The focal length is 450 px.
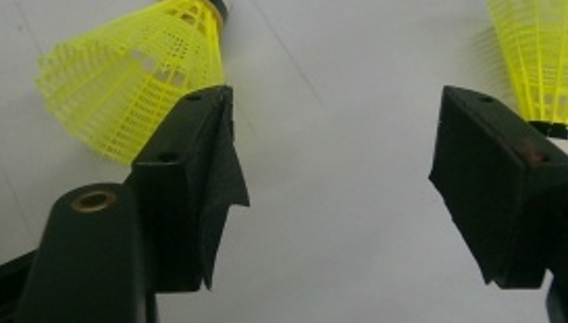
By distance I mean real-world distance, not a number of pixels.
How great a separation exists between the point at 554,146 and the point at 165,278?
76 millimetres

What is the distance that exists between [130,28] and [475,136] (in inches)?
4.45

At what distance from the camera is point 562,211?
77mm

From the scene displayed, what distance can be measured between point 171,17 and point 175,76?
0.03 metres

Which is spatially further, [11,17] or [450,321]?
[11,17]

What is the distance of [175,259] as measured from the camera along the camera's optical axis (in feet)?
0.28

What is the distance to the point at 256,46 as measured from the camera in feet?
0.65

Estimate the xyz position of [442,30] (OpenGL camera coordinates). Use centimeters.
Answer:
(7.5, 6.2, -20.7)

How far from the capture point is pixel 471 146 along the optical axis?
92mm

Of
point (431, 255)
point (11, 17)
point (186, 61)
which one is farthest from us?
point (11, 17)

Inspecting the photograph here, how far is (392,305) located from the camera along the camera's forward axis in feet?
0.55

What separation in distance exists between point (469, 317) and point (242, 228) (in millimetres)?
92

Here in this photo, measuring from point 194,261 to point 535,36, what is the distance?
0.15 m

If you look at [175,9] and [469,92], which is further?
[175,9]

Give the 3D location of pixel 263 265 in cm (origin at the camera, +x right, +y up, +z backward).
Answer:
(-0.7, -3.9, -17.0)

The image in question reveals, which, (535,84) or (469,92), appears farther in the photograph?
(535,84)

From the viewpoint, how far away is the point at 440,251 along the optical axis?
17.5 cm

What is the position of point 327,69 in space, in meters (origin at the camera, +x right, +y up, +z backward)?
(0.019, 0.040, -0.197)

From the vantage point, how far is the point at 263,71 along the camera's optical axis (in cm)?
19.5

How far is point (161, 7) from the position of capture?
0.16 meters

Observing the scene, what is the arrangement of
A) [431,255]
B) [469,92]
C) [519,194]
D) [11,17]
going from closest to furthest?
[519,194] < [469,92] < [431,255] < [11,17]

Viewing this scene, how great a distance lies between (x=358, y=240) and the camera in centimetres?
17.5

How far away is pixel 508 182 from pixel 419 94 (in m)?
0.12
